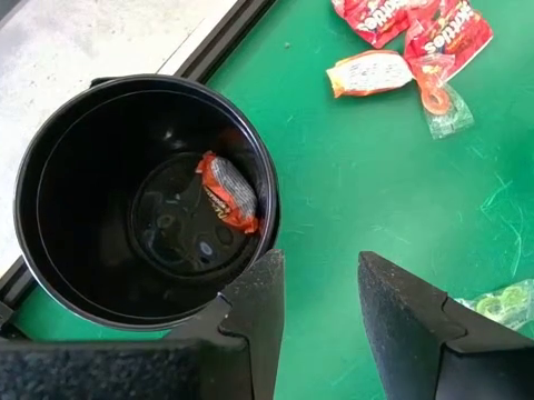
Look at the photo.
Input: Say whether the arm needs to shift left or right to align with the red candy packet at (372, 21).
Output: right
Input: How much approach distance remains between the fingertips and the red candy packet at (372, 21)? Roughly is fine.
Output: 27 centimetres
